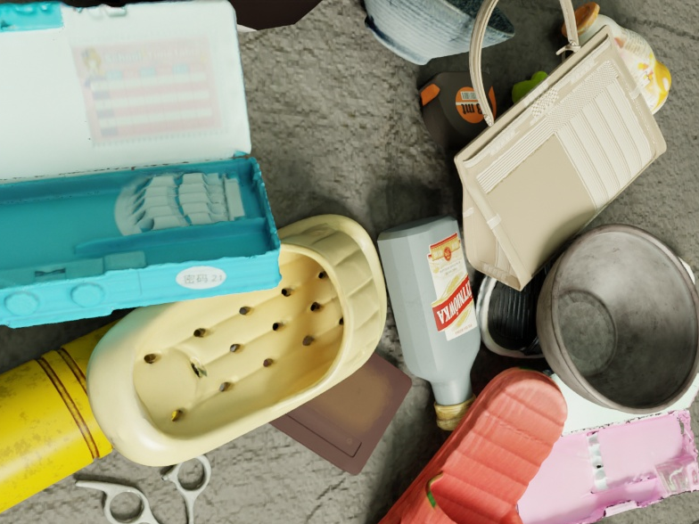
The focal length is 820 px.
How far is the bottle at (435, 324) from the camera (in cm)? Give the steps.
Edges: (405, 224), (453, 430)
Actual span ≈ 16.3 cm
Span in the image = √((453 − 405)² + (430 − 224)²) = 212 px
Depth = focal length × actual span ÷ span in the image = 820 × 16.3 ÷ 212 = 63.0 cm
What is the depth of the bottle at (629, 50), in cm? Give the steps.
Edges: (576, 8), (667, 96)
Actual span ≈ 11.0 cm
Span in the image = √((667 − 576)² + (96 − 8)²) = 127 px
Depth = focal length × actual span ÷ span in the image = 820 × 11.0 ÷ 127 = 71.0 cm
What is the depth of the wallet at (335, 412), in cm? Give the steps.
Edges: (379, 354), (316, 454)
Actual span ≈ 8.7 cm
Span in the image = √((379 − 316)² + (454 − 354)²) = 118 px
Depth = focal length × actual span ÷ span in the image = 820 × 8.7 ÷ 118 = 60.5 cm
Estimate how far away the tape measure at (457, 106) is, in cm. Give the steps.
Edges: (456, 71), (456, 149)
Actual span ≈ 6.1 cm
Span in the image = 149 − 71 = 78 px
Depth = focal length × actual span ÷ span in the image = 820 × 6.1 ÷ 78 = 64.1 cm
